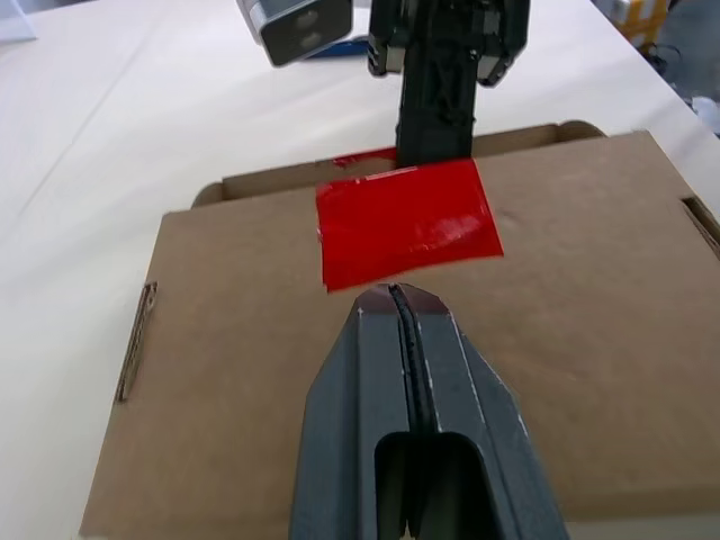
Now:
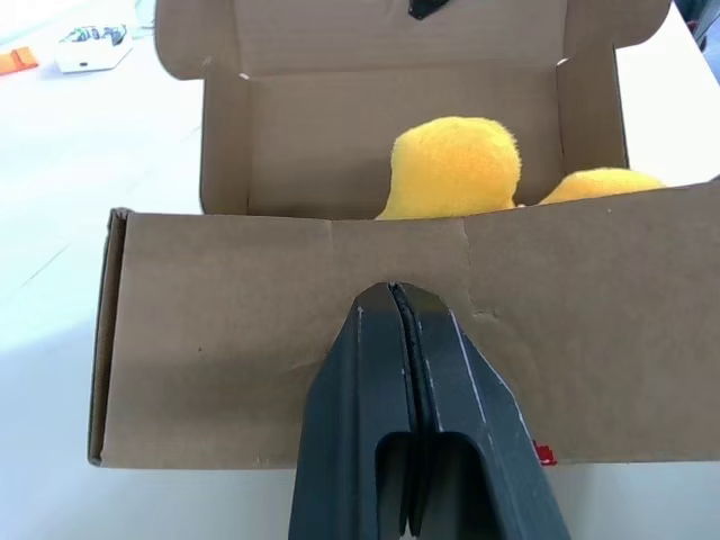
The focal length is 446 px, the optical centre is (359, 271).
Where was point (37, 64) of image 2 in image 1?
out of view
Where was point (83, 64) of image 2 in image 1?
out of view
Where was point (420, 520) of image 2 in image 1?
on the gripper
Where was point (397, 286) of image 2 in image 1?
on the gripper
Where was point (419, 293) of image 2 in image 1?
on the gripper
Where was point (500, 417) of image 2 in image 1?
on the gripper
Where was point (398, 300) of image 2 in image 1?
on the gripper
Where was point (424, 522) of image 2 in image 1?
on the gripper
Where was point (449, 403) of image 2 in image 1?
on the gripper
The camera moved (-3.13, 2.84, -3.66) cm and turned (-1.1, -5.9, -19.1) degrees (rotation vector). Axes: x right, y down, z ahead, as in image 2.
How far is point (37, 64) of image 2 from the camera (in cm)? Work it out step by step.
Match in image 1: out of view, so can't triangulate
Depth by eye ~ 49.6 cm
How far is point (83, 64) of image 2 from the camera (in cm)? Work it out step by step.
Match in image 1: out of view, so can't triangulate
Depth by eye ~ 48.1 cm
